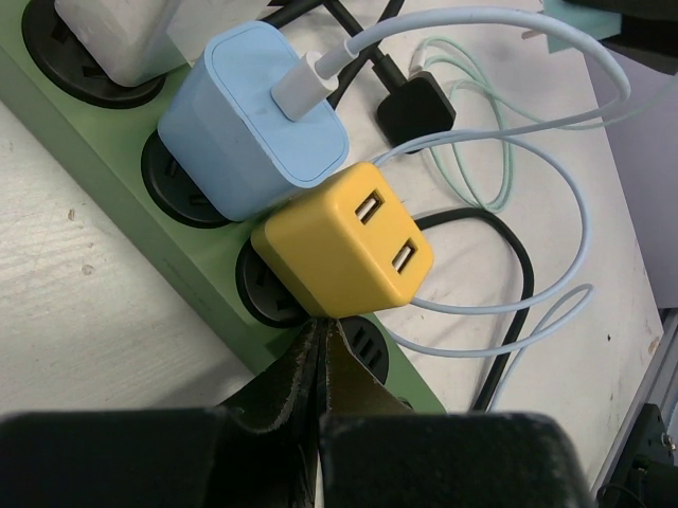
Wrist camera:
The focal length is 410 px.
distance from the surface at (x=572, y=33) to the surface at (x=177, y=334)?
145 mm

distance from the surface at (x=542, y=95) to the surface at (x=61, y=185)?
382 mm

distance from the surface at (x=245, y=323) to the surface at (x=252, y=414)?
67 mm

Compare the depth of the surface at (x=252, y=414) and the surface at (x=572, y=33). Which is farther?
The surface at (x=572, y=33)

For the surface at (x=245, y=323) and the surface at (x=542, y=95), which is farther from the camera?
The surface at (x=542, y=95)

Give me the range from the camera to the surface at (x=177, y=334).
144 mm

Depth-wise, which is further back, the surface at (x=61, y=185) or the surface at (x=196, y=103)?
The surface at (x=61, y=185)

